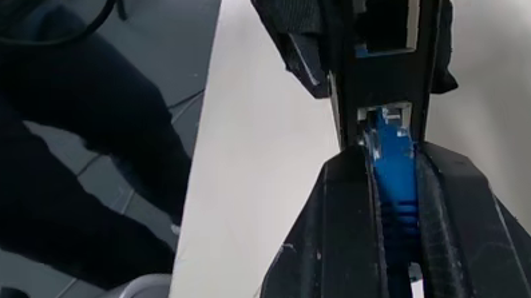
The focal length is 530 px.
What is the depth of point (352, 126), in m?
0.113
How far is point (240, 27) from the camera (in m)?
0.333
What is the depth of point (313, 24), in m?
0.106
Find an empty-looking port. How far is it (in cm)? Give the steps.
Position in the image: (384, 16)
Opposite edges: (355, 24), (418, 22)
Size in the image = sqrt((418 - 355)^2 + (24 - 22)^2) = 63 px
Actual size: about 1.2 cm
Depth = focal length * actual size / size in the image = 530 * 1.2 / 63 = 10.1 cm
